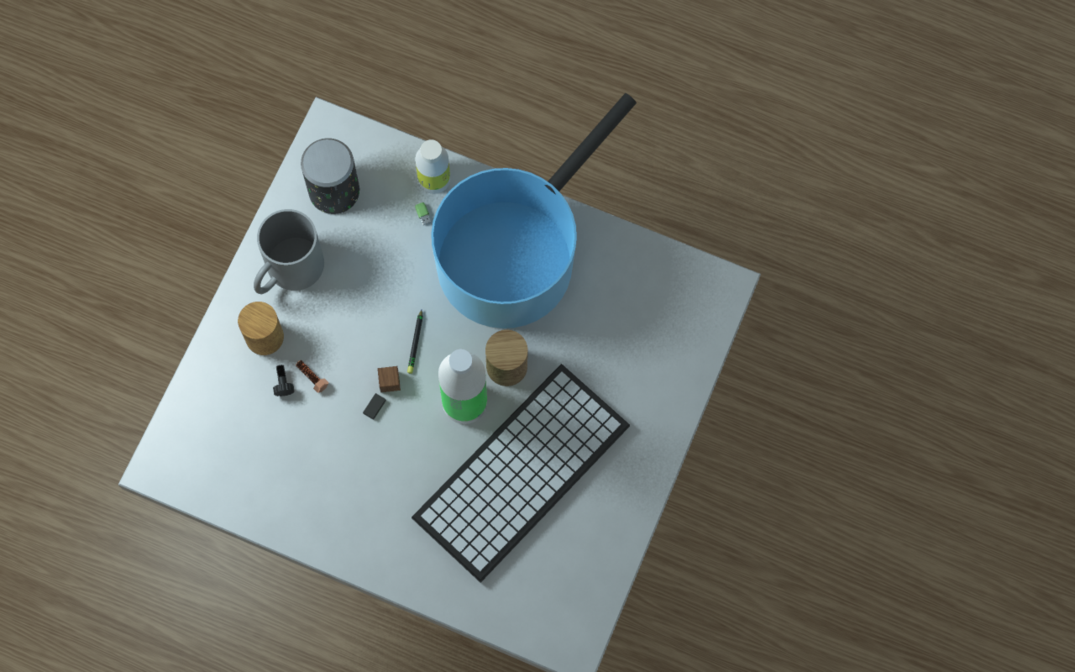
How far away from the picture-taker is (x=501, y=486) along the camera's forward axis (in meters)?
2.55

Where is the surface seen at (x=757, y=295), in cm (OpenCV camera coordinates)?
(41.5, -7.7, 351.0)

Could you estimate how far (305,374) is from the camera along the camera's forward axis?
260.4cm

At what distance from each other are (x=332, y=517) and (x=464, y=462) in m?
0.20

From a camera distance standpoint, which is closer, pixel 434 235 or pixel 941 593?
pixel 434 235

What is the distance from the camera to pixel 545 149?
359.9cm

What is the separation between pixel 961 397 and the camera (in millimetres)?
3452

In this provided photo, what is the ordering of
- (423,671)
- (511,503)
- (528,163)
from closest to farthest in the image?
(511,503)
(423,671)
(528,163)

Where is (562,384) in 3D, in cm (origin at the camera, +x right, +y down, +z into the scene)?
(3.5, 6.7, 259.7)

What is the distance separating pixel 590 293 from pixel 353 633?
37.92 inches

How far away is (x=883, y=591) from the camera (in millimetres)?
3338

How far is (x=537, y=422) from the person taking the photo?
258.0cm

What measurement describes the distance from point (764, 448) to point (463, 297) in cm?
103.5

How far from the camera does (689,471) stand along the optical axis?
3403mm

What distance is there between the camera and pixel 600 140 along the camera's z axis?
2592 mm

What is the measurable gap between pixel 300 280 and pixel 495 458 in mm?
373

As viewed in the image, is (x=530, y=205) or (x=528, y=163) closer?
(x=530, y=205)

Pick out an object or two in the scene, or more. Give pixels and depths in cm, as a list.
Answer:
- bolt [312, 377]: 259.9 cm
